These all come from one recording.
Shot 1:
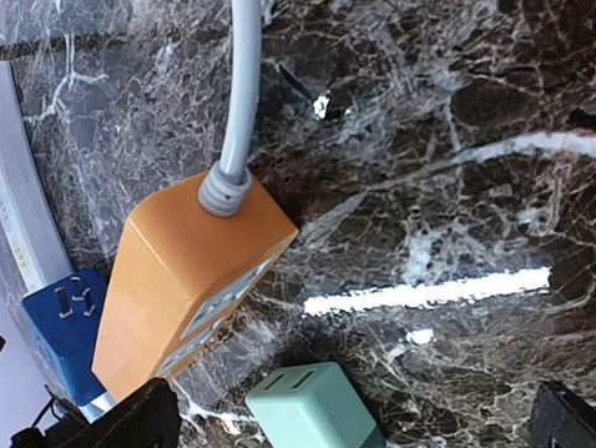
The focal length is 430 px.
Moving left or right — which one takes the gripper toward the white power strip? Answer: left
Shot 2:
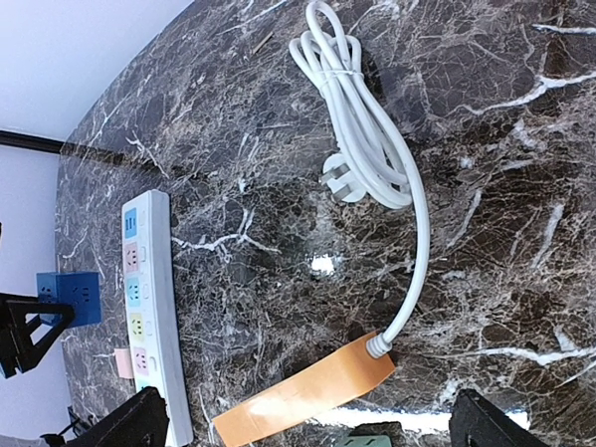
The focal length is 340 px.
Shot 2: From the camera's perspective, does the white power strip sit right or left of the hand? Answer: left
